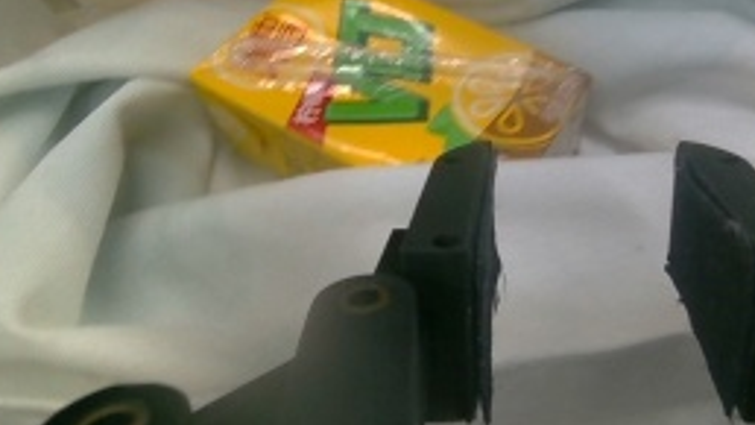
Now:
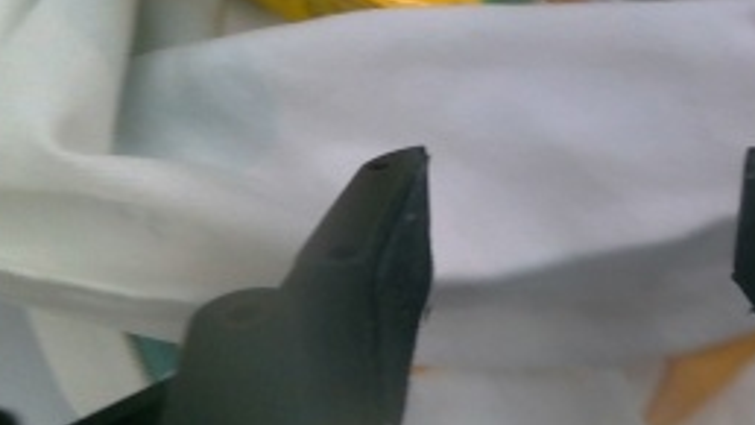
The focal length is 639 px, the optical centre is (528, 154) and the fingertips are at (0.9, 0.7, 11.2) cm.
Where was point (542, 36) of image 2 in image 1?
[500, 192]
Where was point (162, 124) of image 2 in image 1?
[141, 284]
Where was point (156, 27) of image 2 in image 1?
[144, 191]
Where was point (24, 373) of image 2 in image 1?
out of view
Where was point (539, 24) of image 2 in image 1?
[502, 177]
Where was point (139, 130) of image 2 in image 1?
[118, 290]
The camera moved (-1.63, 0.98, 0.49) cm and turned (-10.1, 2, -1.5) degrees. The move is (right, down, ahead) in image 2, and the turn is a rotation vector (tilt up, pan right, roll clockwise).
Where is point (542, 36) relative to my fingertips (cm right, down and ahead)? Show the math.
Same point in image 1: (500, 192)
Lens distortion: small
Corrected for the turn = (500, 192) rotated by (10.1, -2, 1.5) degrees = (478, 78)
Parallax in x = 478 - 542 = -64 px
Pixels from centre = 478 - 528 = -50 px
Depth = (focal length · move right - pixels from centre · move ahead) / parallax = (639 · (-1.63) - (-50) · 0.49) / (-64) = (-1041.57 - (-24.5)) / (-64) = -1017.07 / (-64) = 15.9 cm
Right of the camera = (x - centre x) · depth / focal length = (542 - 528) · 15.9 / 639 = 0.3 cm
Down from the camera = (y - centre y) · depth / focal length = (36 - 154) · 15.9 / 639 = -2.9 cm
From the fingertips = (right, down, depth) - fingertips = (0.3, -2.9, 15.9) - (0.9, 0.7, 11.2) = (-0.6, -3.6, 4.7) cm
Would closing now pinch that exact spot? no
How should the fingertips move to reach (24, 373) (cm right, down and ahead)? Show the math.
Same point in image 1: out of view, so can't triangulate
Depth ≈ 17.0 cm
Right of the camera ≈ -13.6 cm
Down from the camera ≈ 5.9 cm
From the fingertips = (right, down, depth) - fingertips = (-13.6, 5.9, 17.0) - (0.9, 0.7, 11.2) = (-14.5, 5.2, 5.8) cm
Would closing now pinch that exact spot? no
